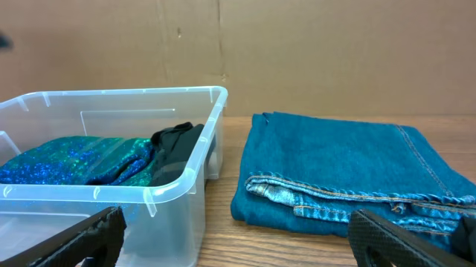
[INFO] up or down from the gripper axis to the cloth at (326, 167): down
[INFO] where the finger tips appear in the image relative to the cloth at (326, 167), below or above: below
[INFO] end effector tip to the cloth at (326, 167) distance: 27.6 cm
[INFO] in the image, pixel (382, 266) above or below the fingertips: below
